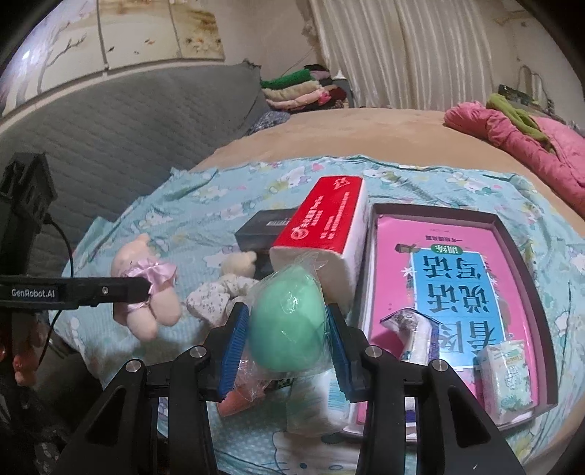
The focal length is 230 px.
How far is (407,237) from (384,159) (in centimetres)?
34.9

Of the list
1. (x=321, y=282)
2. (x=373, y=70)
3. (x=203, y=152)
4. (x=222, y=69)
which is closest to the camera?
(x=321, y=282)

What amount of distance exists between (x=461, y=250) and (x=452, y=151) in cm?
52.6

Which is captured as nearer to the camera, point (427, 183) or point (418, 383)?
point (418, 383)

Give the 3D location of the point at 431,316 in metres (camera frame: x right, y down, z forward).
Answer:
(0.148, 0.069, 0.194)

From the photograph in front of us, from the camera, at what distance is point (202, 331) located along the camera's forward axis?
0.824 ft

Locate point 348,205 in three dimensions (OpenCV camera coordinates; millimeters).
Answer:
(67, -49, 242)

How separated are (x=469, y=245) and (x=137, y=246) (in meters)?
0.40

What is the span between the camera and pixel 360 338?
0.09 m

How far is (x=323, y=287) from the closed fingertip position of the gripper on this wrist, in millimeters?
90

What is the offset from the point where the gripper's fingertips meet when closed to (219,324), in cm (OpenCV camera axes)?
(-6.5, 3.2, 6.6)

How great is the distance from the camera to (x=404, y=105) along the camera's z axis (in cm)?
201.2

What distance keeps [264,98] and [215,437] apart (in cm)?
200.9

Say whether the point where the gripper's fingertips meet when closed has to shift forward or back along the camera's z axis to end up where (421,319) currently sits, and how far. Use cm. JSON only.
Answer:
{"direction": "forward", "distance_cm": 3.1}

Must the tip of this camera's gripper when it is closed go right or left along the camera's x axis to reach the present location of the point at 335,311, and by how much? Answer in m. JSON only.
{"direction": "right", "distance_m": 0.022}

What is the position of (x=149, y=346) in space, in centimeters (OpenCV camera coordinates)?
(-18.0, 12.5, 23.3)

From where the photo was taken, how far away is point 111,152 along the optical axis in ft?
1.79

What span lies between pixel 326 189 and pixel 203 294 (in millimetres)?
197

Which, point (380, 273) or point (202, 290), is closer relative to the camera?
point (202, 290)

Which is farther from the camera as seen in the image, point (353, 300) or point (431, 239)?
point (431, 239)

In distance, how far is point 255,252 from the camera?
0.947 ft

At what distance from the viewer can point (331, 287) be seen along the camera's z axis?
209 millimetres

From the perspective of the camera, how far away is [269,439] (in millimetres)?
144

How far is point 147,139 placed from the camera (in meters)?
0.69

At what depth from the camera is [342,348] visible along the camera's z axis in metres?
0.08

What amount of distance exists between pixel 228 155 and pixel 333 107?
1.31 m

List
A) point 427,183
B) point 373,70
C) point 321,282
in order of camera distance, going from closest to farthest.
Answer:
point 321,282 → point 427,183 → point 373,70
